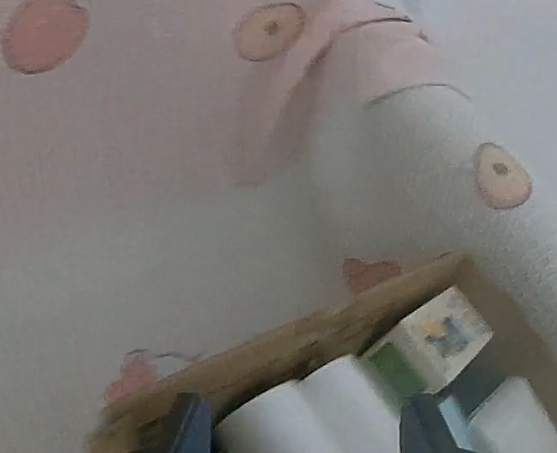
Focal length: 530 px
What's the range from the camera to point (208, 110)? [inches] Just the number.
18.4
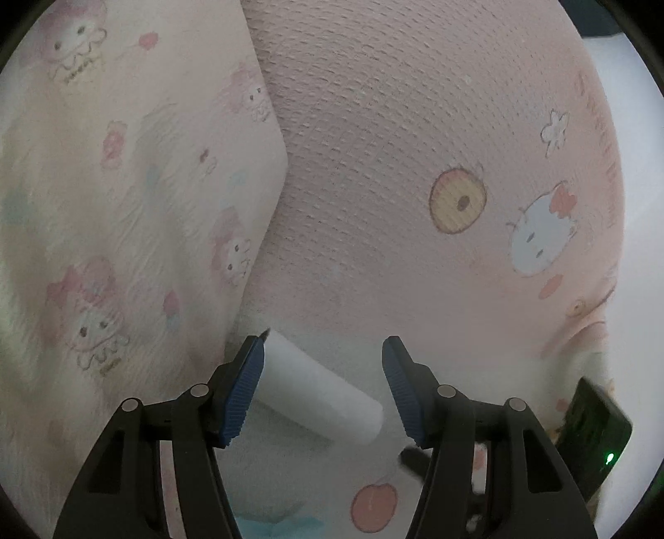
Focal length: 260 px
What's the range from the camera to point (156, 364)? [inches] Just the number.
3.3
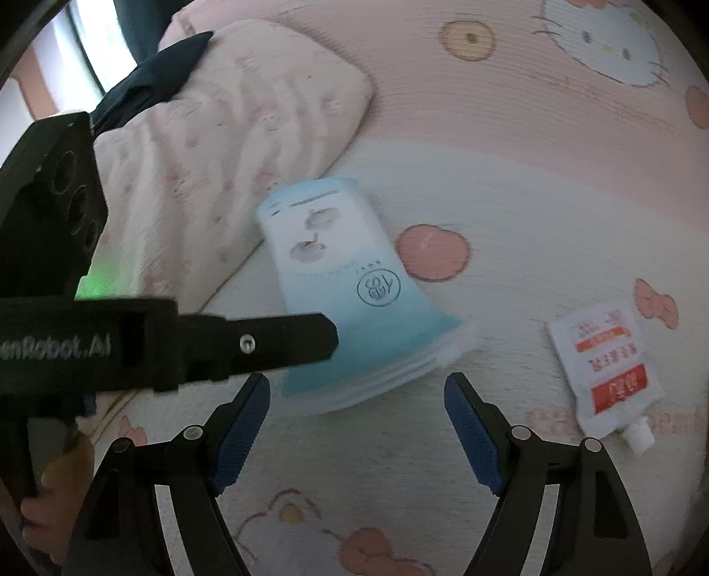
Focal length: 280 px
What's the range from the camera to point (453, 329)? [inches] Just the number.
5.5
